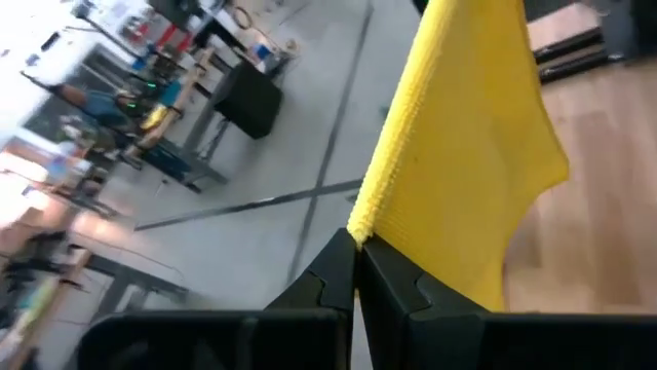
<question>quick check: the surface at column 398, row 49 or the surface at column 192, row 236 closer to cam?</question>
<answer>The surface at column 398, row 49.</answer>
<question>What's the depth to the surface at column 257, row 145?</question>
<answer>3.56 meters.</answer>
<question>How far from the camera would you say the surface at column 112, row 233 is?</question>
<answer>3.91 meters.</answer>
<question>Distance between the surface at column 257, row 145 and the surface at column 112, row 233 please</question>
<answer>2.09 meters.</answer>
